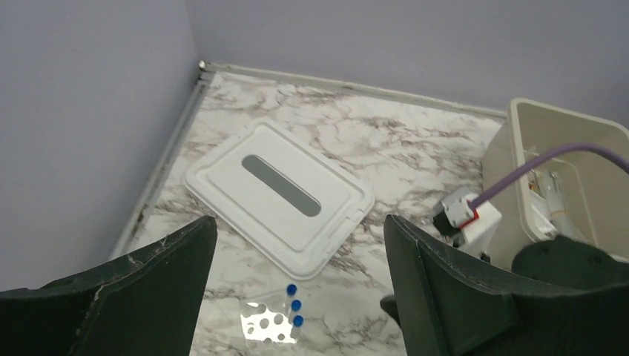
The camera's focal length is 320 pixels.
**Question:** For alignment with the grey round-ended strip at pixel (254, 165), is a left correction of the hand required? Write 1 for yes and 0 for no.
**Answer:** 1

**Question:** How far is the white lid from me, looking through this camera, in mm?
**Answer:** Around 554 mm

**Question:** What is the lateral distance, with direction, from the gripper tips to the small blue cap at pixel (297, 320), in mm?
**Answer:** Left 20 mm

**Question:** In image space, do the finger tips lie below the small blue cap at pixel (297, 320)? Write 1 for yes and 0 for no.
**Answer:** 0

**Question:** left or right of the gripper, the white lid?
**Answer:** Left

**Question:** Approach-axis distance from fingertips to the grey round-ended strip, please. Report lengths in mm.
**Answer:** Around 315 mm

